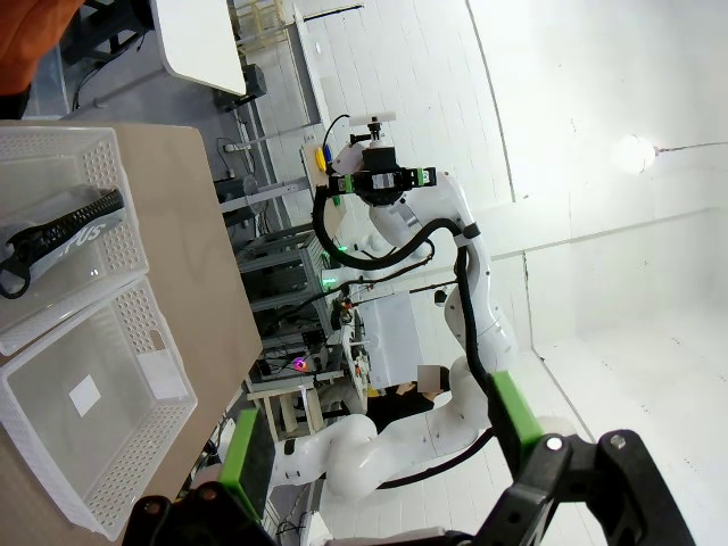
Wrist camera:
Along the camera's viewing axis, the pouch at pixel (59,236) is 0.3 m out.
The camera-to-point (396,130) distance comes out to 3.6 m.
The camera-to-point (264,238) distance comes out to 3.0 m.
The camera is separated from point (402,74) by 3.5 m.
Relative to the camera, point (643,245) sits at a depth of 3.7 m.
